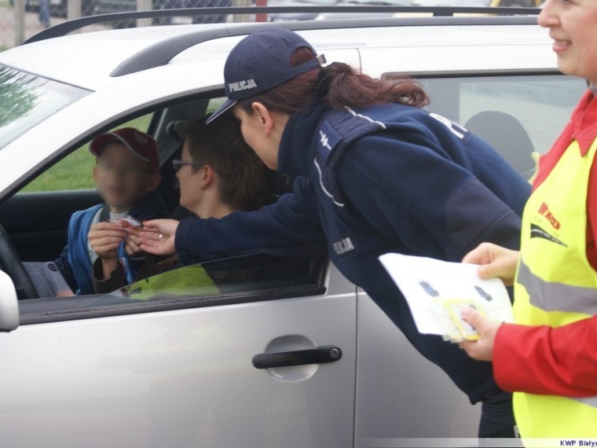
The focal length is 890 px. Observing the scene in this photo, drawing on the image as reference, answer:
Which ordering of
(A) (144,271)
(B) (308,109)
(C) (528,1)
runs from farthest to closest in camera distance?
(C) (528,1) → (A) (144,271) → (B) (308,109)

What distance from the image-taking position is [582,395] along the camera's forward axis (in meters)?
1.45

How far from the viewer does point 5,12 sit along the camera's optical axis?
10757 mm

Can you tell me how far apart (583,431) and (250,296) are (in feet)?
3.31

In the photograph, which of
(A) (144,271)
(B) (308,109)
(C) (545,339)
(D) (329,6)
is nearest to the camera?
(C) (545,339)

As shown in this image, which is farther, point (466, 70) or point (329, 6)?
point (329, 6)

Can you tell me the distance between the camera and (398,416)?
2263 millimetres

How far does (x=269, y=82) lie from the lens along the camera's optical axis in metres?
2.09

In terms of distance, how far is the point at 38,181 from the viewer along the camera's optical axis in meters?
4.34

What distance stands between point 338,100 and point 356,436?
851 millimetres

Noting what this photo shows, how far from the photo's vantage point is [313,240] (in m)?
2.39

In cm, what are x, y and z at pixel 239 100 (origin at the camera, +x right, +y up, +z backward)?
(-14, 30, -213)

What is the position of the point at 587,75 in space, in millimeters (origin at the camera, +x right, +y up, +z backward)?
(476, 244, -1473)

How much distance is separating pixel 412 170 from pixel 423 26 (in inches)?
43.0

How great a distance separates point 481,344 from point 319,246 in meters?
0.91

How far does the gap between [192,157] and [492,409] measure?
1.27 metres

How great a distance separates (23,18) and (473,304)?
9695 mm

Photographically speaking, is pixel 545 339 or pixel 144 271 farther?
pixel 144 271

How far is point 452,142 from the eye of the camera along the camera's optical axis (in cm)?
198

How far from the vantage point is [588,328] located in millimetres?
1393

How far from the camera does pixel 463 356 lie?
78.1 inches

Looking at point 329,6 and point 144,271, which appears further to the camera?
point 329,6

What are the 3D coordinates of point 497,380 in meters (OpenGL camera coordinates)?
(0.34, -0.26, -1.51)
